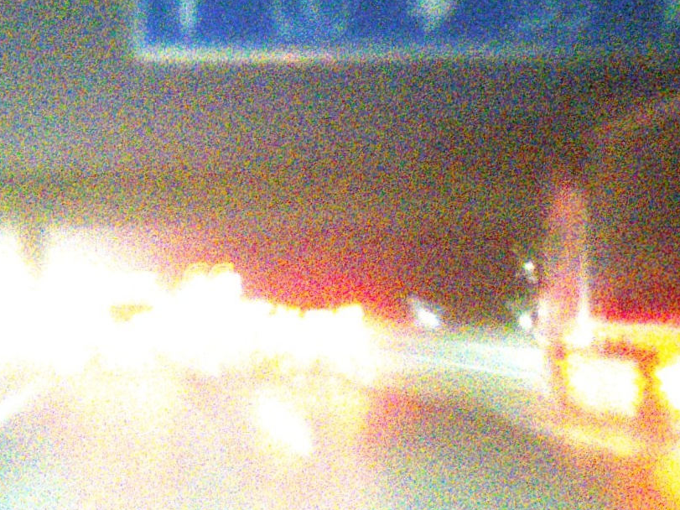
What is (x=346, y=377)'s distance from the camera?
82.8ft

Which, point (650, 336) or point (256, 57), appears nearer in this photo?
point (650, 336)

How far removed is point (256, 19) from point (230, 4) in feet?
1.44

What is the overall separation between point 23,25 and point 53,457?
8.92 metres

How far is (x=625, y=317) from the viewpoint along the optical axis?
1842 centimetres

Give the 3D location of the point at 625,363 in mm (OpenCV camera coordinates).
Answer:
(3697, 1359, 18199)

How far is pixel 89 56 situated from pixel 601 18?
7.85 meters

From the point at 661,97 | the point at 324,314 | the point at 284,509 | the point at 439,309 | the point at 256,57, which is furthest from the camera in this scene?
the point at 439,309

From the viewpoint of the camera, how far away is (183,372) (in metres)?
27.6

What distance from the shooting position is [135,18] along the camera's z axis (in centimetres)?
2046

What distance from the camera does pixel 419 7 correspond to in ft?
69.0

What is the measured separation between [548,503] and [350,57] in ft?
36.9

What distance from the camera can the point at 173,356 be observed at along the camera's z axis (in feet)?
90.4

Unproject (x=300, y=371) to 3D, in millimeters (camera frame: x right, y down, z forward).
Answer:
(-734, 2061, 25173)

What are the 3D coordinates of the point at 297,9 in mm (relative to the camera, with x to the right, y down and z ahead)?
(-664, -3556, 20783)

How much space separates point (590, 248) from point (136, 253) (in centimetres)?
688

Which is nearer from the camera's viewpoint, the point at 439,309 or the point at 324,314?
the point at 324,314

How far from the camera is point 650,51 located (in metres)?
21.5

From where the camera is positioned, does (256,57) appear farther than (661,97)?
Yes

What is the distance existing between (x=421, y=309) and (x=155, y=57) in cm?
4586

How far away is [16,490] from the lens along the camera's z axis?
10723 mm

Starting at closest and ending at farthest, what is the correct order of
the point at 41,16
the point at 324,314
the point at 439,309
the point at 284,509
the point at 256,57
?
the point at 284,509
the point at 41,16
the point at 256,57
the point at 324,314
the point at 439,309

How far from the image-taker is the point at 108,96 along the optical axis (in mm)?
20522
